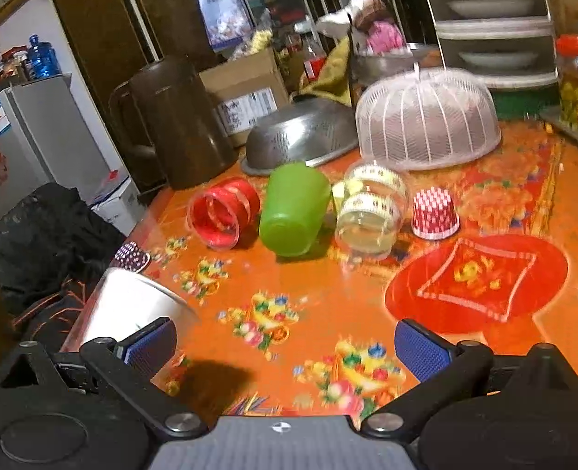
### Is the spot at pixel (352, 92) further away from the camera than the red-checked cupcake liner located at (435, 213)? Return JSON.
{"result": true}

### What is the depth value of the green cup located at (293, 210), in cm? Return JSON.
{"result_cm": 32.5}

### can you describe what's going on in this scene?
a gripper with blue pads reaches in over a table covered with an orange flowery cloth. several cups or paper liners are lying on it, with a dark pitcher, an upturned metal bowl and a pale domed cover further back. behind them there's a clutter of boxes, bags and stacked containers.

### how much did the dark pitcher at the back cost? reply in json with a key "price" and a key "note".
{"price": null, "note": "can't tell what it cost from a photo"}

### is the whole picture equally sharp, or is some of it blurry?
partly blurry, especially at the lower left

